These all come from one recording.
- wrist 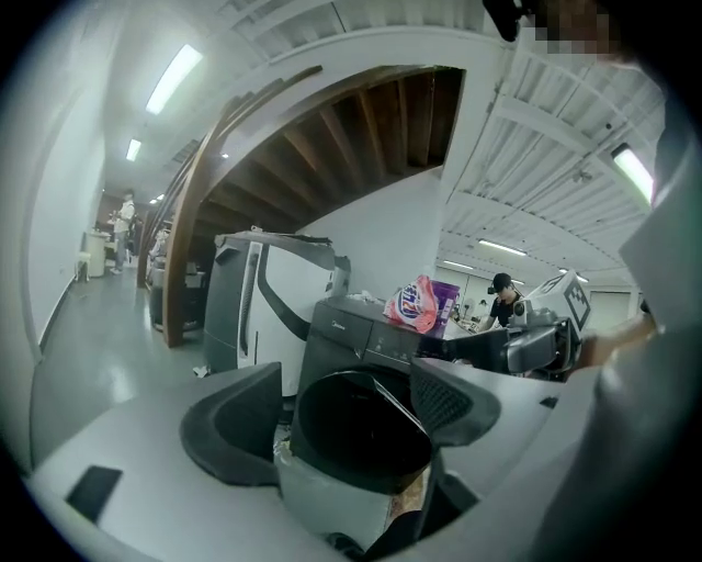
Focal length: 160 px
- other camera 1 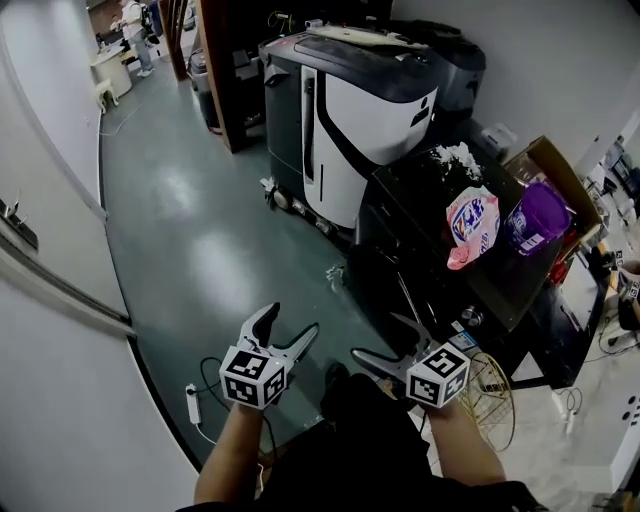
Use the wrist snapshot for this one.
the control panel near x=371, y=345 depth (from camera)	46 centimeters
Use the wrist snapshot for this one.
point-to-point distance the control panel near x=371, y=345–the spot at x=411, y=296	20 centimeters
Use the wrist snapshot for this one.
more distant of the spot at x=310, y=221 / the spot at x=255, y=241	the spot at x=310, y=221
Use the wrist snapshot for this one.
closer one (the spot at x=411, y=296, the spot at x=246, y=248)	the spot at x=411, y=296
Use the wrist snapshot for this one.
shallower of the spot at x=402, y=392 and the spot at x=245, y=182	the spot at x=402, y=392
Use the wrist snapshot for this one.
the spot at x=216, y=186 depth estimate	100 centimeters
